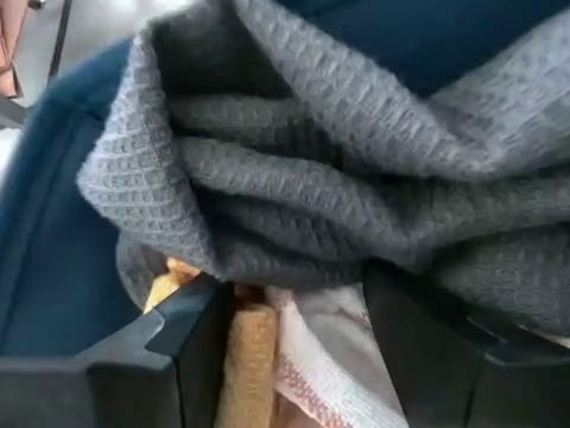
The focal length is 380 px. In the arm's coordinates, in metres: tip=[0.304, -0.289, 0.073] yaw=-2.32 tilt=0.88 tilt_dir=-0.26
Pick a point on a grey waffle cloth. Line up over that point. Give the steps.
Grey waffle cloth: pixel (274, 168)
Going straight down, the gripper lands at: (300, 279)
Error right in the image ~ 0.011 m, after correcting for the viewing angle (in raw pixels, the point is left of the landing spot)
Error up in the image ~ 0.014 m
Image right, in the arm's axes = (cos(yaw), sin(yaw)) = (cos(-2.32), sin(-2.32)) = (-0.681, -0.732)
Image up, in the arm's axes = (-sin(yaw), cos(yaw)) = (0.732, -0.681)
Move = error right * image right + error up * image up = 0.011 * (-0.681, -0.732) + 0.014 * (0.732, -0.681) = (0.003, -0.018) m
Target = tip + move = (0.304, -0.289) + (0.003, -0.018) = (0.307, -0.307) m
Distance to move = sqrt(0.003**2 + (-0.018)**2) = 0.018 m
Lined up before the move (within 0.02 m)? 0.018 < 0.02, so yes
